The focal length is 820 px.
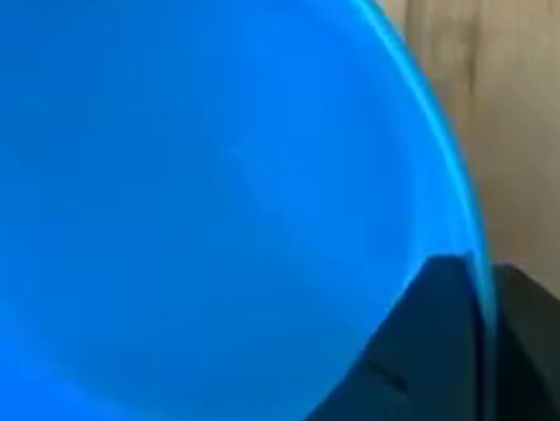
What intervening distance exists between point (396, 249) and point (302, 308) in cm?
1.9

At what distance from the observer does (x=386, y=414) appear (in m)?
0.067

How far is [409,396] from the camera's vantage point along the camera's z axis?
0.069m

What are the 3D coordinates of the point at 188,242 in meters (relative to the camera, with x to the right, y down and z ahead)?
(-0.014, 0.005, 0.140)

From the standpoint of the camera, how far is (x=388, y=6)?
0.144 m

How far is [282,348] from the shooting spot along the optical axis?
0.136m

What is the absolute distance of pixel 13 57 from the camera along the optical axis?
0.449 ft

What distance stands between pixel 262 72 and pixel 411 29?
31 millimetres

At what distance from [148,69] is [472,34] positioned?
2.11 inches

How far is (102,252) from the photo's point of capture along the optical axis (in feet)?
0.473

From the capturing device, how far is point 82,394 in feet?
0.478

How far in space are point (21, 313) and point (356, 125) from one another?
6.6cm

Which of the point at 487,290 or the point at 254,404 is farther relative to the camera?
the point at 254,404

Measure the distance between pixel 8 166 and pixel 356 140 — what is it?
5.9 centimetres

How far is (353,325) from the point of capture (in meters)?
0.130

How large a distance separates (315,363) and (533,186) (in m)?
0.045

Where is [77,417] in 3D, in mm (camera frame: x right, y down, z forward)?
(-32, 34, 144)

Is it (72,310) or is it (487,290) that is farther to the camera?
(72,310)

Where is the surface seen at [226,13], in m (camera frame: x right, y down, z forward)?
(-0.008, -0.030, 0.126)

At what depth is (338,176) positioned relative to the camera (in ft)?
0.418
